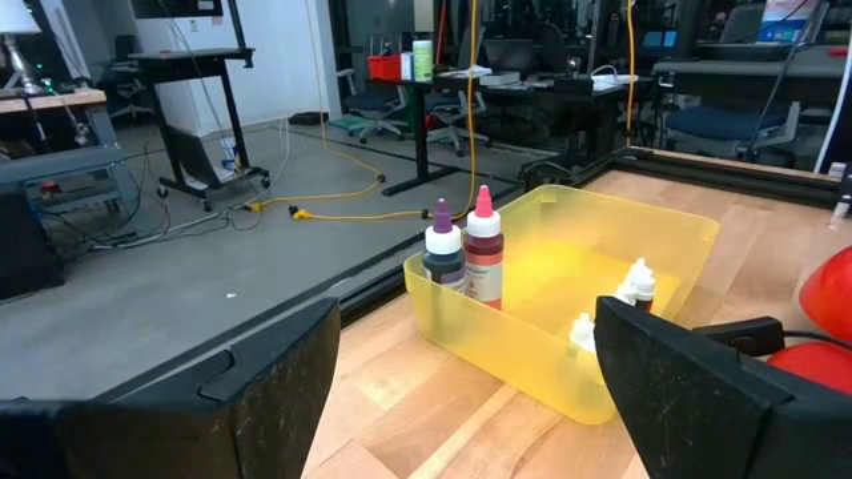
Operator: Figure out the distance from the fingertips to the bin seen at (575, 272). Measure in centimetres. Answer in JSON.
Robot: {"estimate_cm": 38.1}
